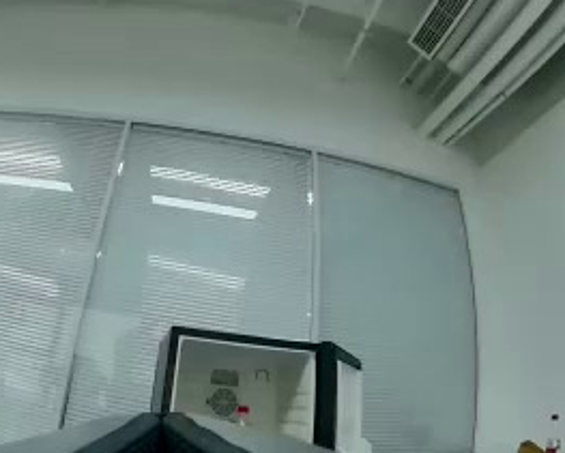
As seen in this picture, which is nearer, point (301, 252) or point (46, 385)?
point (46, 385)

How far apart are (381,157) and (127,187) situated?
153.7 centimetres

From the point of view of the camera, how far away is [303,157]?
6.357ft

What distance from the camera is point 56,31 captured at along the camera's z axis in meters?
1.783

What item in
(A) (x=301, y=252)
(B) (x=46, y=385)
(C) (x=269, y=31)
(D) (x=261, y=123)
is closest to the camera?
(B) (x=46, y=385)

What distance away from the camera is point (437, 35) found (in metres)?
1.790

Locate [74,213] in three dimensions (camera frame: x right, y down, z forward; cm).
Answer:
(-99.5, -7.9, 135.4)

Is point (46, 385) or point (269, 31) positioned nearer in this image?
point (46, 385)

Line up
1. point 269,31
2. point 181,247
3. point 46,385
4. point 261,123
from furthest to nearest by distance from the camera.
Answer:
point 269,31
point 261,123
point 181,247
point 46,385

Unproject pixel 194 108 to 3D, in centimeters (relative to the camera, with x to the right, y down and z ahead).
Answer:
(-48.6, -70.8, 183.2)

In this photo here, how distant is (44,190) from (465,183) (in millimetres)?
2659

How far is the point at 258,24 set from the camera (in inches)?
91.40

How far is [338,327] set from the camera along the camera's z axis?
160.4cm

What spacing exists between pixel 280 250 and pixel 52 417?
51.99 inches

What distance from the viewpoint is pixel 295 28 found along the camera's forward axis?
7.618 ft

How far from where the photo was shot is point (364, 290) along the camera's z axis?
1.731m

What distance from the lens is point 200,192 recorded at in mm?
1634

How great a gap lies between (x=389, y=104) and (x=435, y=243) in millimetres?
1023

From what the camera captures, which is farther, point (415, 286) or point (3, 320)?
point (415, 286)

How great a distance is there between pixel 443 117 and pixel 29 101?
8.685 ft

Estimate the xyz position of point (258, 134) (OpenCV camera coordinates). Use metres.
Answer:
(-0.121, -0.533, 1.888)

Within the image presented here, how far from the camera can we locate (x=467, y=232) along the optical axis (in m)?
2.151

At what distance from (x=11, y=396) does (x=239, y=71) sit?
2.255 metres
